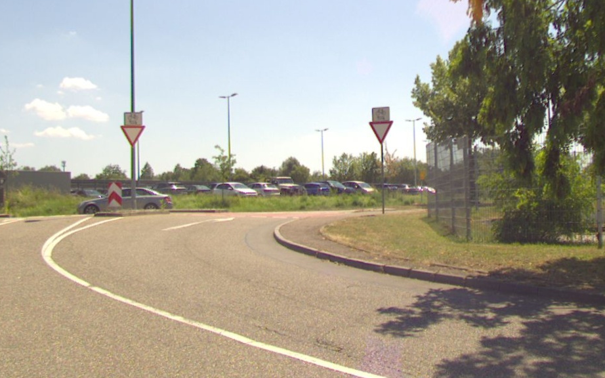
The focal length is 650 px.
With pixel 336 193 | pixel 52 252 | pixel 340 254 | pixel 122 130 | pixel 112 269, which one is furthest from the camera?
pixel 336 193

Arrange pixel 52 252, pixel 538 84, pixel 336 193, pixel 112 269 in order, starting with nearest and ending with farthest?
1. pixel 538 84
2. pixel 112 269
3. pixel 52 252
4. pixel 336 193

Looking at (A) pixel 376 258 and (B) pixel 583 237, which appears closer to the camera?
(A) pixel 376 258

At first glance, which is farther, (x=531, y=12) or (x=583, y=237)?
(x=583, y=237)

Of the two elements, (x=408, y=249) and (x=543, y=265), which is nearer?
(x=543, y=265)

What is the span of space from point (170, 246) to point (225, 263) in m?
2.93

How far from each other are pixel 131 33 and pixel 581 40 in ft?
56.9

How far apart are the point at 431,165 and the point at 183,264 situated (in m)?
9.35

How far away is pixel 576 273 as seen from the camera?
7.99 metres

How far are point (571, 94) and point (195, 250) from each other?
24.3ft

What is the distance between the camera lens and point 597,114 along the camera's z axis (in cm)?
892

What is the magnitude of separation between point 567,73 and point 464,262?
2.92 m

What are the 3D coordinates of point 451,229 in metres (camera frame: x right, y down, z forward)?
(3.42, 0.90, 14.86)

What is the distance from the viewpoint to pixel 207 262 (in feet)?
35.8

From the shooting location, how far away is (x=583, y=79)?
334 inches

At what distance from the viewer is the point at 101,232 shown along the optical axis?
1634 cm

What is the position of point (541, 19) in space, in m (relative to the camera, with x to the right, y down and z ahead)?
(3.12, -2.14, 8.26)

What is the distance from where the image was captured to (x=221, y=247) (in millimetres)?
13257

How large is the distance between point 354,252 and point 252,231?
6.54 metres

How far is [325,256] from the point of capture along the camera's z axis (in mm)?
10951

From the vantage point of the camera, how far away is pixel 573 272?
8.20m

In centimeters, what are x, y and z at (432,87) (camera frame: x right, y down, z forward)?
(624, -473, 3089)

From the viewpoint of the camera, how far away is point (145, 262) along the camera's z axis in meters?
11.0
